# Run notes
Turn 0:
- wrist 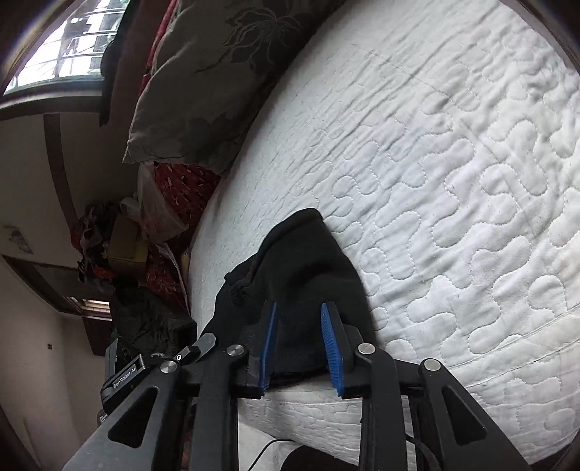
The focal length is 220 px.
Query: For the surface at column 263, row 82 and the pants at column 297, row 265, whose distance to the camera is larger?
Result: the surface at column 263, row 82
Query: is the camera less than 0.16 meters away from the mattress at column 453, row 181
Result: yes
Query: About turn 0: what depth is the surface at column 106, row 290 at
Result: 1.018 meters
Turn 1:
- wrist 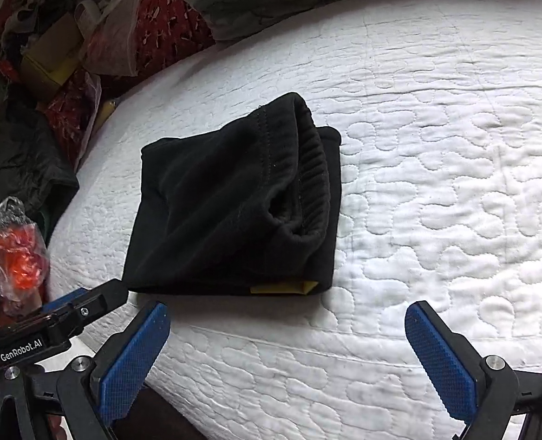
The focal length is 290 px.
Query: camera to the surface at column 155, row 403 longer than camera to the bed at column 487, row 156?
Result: yes
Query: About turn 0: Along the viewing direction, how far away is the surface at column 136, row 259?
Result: 0.856 meters
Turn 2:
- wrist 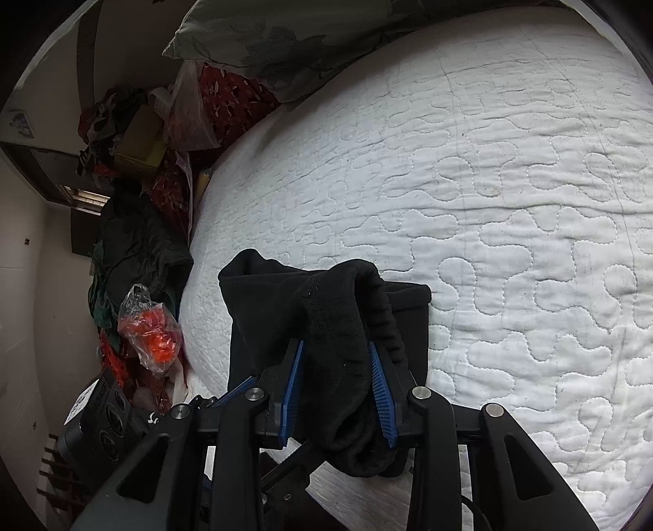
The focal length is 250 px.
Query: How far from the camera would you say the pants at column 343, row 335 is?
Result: 0.108 meters
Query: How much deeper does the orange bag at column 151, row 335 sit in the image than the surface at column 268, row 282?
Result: 0.322 meters
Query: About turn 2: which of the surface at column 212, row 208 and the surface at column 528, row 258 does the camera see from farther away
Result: the surface at column 212, row 208
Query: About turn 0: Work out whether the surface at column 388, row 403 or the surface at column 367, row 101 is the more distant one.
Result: the surface at column 367, row 101
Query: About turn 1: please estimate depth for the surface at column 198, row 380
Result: 0.200 meters
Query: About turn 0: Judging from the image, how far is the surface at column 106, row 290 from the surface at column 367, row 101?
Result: 1.583 meters
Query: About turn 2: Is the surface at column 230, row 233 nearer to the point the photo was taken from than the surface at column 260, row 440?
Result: no
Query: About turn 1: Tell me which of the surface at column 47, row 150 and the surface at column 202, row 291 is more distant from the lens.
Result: the surface at column 47, row 150
